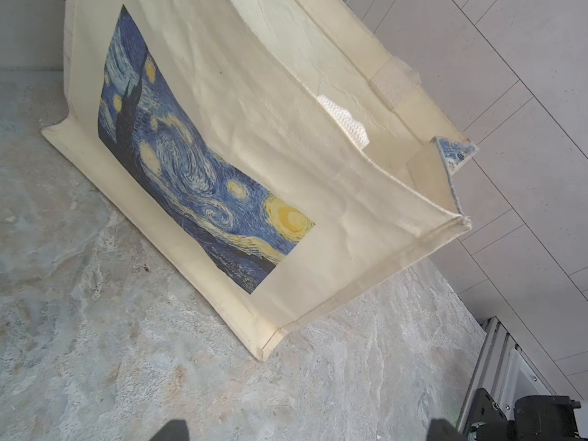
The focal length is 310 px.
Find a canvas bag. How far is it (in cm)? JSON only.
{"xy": [230, 76], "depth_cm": 19.4}
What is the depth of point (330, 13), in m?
0.348
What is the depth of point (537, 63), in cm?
51.9
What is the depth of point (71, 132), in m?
0.363
